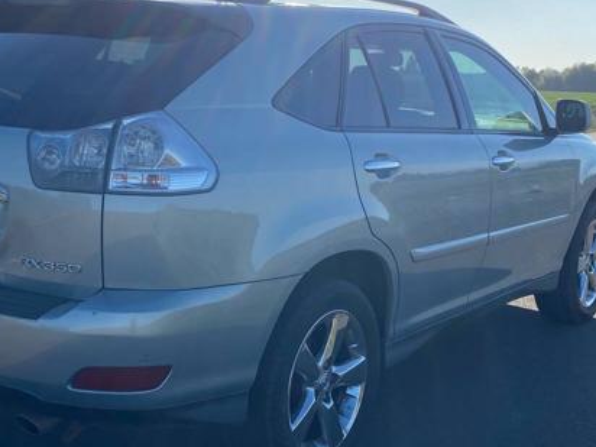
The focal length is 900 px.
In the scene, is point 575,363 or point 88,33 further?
point 575,363

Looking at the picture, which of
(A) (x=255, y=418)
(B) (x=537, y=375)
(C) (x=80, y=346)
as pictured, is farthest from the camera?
(B) (x=537, y=375)

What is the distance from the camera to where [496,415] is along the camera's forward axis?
4110mm

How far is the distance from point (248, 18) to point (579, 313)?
3.33m

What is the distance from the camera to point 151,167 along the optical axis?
2643mm

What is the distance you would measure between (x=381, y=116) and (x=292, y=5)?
1.89 ft

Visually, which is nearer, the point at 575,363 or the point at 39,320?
the point at 39,320

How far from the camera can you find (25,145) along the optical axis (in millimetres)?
2680

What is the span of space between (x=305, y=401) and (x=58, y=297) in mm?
1064

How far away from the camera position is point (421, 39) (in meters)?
4.10

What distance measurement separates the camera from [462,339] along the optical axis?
17.1 feet

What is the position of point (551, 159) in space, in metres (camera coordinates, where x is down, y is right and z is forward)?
(-0.34, 1.35, 4.87)

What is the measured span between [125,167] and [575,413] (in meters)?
2.59

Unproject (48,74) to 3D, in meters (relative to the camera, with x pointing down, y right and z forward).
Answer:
(-0.49, -0.82, 2.89)

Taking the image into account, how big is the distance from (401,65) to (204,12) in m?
1.20

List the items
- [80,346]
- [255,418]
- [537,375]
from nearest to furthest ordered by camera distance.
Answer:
[80,346], [255,418], [537,375]

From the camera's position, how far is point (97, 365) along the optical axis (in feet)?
8.56

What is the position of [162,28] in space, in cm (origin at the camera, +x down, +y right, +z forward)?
(-65, -45, 293)

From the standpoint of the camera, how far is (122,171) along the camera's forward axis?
2.62m

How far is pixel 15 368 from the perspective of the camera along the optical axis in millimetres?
2643

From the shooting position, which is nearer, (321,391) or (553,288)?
(321,391)

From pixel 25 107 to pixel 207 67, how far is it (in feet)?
1.95

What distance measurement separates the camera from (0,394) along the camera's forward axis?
273 centimetres
